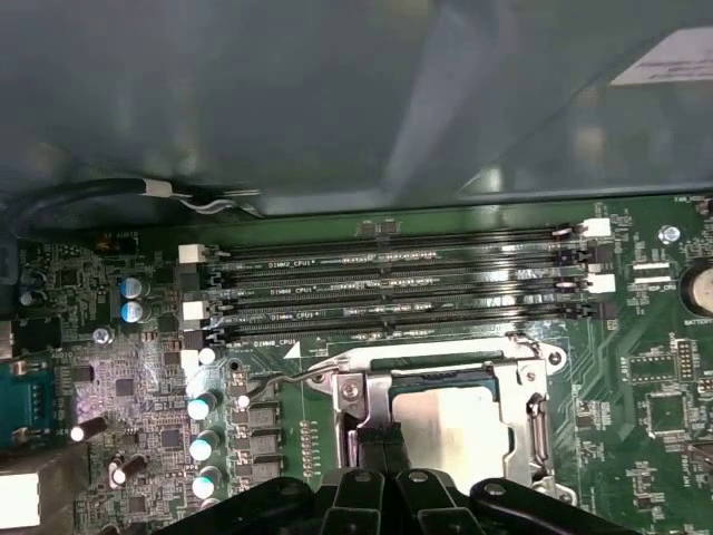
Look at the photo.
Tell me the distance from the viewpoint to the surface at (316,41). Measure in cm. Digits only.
6.2
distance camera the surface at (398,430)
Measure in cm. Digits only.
15.6
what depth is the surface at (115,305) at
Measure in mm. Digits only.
171
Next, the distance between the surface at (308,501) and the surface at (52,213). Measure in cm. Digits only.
11.1
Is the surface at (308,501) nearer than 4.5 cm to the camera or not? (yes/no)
no
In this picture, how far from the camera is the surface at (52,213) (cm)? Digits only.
13.2
